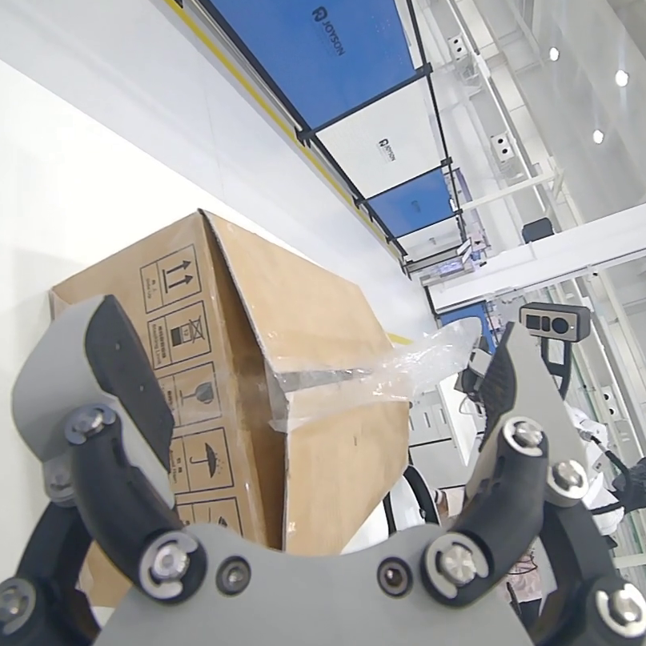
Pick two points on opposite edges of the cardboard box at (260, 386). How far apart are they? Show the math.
Actual span ≈ 25.6 cm
Opposite edges: (164, 229), (351, 536)
Span in the image = sqrt((351 - 164)^2 + (536 - 229)^2) = 359 px
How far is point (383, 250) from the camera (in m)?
4.926
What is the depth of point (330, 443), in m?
0.270
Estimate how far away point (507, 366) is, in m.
0.107
